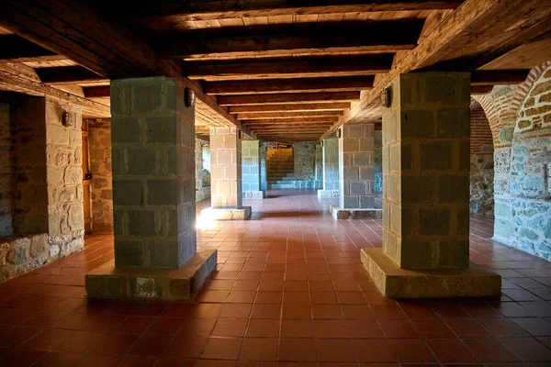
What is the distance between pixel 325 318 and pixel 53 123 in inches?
156

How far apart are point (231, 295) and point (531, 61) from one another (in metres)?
3.50

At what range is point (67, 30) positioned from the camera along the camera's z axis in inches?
72.1

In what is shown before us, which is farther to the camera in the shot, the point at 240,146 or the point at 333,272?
the point at 240,146

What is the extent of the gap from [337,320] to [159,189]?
1.89 metres

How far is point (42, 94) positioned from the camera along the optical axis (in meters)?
3.59

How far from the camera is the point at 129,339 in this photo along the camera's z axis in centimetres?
208

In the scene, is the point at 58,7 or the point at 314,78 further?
the point at 314,78

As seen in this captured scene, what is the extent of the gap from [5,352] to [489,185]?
8.41m

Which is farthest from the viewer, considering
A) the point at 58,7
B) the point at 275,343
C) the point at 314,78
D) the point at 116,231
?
the point at 314,78

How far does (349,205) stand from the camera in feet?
21.6

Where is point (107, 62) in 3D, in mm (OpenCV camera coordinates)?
(-1332, -960, 2410)

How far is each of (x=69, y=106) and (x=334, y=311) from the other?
4.18m

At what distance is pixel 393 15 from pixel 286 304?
95.5 inches

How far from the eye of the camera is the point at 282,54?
8.61 ft

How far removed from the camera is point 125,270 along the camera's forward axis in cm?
279

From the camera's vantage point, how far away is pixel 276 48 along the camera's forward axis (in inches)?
97.8

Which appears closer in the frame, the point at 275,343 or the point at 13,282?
the point at 275,343

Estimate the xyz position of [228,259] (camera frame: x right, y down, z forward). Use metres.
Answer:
(-0.59, 0.95, 3.78)

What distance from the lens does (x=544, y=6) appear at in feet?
5.34

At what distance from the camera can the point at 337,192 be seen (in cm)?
1059

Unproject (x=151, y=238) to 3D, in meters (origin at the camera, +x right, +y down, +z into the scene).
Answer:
(-1.14, 0.51, 2.81)

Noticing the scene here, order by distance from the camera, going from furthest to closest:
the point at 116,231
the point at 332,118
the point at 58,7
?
the point at 332,118
the point at 116,231
the point at 58,7
